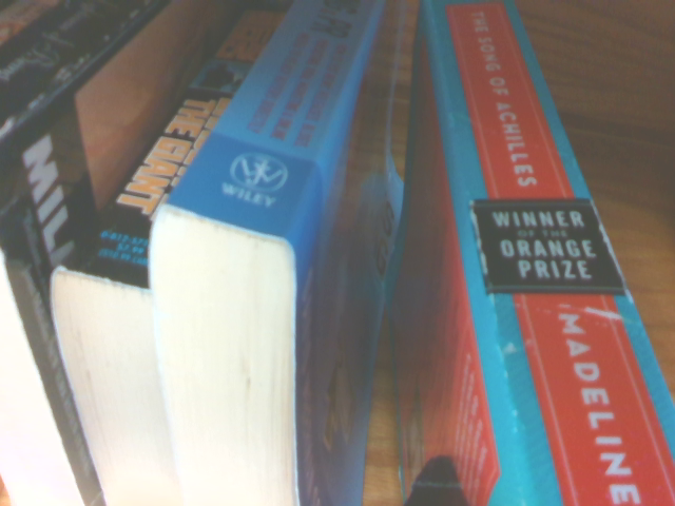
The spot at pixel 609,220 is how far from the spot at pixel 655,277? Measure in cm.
4.1cm
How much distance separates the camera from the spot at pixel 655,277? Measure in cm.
32.0cm
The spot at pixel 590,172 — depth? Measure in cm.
36.9cm
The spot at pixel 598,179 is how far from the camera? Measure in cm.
36.6cm
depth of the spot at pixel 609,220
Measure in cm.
34.6cm
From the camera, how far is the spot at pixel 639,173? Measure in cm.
37.2cm
